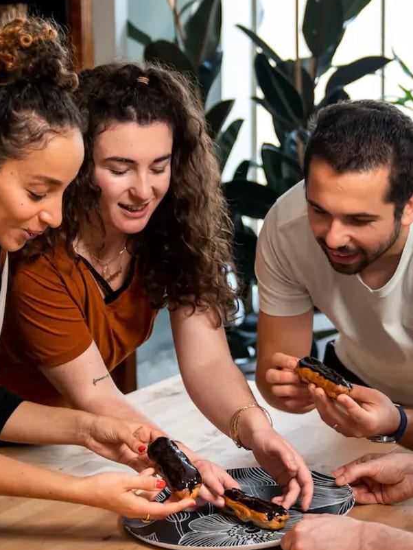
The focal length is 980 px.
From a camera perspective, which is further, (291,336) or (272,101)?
(272,101)

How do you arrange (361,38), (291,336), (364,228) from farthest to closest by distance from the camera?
(361,38) → (291,336) → (364,228)

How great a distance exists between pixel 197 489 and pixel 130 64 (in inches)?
38.5

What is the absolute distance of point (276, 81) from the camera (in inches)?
159

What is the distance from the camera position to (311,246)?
226 centimetres

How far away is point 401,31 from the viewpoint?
5.12 metres

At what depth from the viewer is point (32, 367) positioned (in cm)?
229

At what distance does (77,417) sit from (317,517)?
570mm

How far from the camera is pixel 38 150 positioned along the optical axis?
1665 millimetres

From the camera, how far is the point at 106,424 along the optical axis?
1903mm

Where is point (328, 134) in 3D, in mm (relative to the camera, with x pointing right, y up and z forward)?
(252, 292, 2048)

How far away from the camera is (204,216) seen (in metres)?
2.25

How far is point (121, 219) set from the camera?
209cm

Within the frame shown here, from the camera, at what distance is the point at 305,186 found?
210 cm

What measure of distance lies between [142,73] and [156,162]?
0.73 ft

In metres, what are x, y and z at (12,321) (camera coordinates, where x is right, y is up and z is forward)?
(-0.42, -0.10, 2.12)

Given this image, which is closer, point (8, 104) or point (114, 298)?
point (8, 104)

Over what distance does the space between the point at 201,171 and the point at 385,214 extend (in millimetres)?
444

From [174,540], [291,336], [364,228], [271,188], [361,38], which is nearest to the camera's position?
[174,540]

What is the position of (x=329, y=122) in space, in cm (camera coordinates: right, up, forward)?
(26, 32, 209)

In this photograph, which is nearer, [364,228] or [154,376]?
[364,228]

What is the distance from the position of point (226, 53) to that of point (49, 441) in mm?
3349

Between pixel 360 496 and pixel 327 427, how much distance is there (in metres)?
0.45
